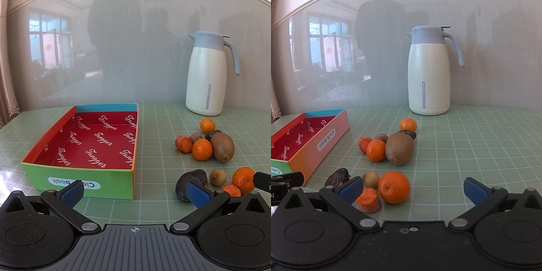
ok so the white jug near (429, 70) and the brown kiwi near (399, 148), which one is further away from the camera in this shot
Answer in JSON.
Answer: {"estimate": "white jug"}
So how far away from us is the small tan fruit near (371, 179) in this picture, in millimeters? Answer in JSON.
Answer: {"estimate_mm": 205}
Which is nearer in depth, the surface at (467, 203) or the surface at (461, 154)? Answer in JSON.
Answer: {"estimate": "surface at (467, 203)"}
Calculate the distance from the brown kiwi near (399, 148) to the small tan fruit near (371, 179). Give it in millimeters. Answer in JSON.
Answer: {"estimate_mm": 66}
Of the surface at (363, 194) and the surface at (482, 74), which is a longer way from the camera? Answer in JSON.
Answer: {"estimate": "surface at (482, 74)"}
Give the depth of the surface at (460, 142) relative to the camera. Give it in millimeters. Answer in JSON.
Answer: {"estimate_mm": 307}
